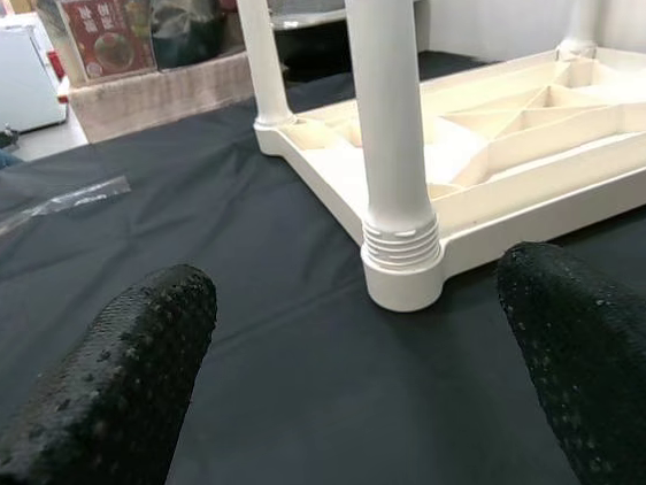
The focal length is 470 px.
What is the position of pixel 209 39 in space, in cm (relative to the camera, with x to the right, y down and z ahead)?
(-27.1, -48.5, 111.1)

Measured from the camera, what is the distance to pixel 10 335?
0.334 m

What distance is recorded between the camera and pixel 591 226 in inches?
12.43

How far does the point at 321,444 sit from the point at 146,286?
0.555 ft

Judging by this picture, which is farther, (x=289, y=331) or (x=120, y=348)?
(x=289, y=331)

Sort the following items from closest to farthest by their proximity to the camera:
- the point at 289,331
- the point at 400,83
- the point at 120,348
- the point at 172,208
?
the point at 120,348 < the point at 400,83 < the point at 289,331 < the point at 172,208

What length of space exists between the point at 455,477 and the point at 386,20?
0.666ft

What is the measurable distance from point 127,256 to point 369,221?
23.6 centimetres

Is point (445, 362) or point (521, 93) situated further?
point (521, 93)

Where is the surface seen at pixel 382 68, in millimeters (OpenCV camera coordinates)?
(28, -82, 220)

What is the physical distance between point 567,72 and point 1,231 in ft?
2.235

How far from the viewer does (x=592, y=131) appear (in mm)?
412

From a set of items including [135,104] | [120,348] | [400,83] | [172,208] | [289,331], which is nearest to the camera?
[120,348]

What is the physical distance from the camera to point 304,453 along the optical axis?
22.0cm

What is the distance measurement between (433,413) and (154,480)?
182mm

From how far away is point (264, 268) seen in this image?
1.162 ft

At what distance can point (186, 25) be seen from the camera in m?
1.069

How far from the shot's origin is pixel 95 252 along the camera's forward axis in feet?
1.366

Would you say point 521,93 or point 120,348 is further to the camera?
point 521,93

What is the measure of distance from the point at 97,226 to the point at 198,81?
755 millimetres

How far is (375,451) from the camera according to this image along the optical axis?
0.707ft

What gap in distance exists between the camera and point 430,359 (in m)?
0.255

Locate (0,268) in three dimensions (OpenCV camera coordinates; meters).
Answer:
(-0.289, 0.023, 0.419)
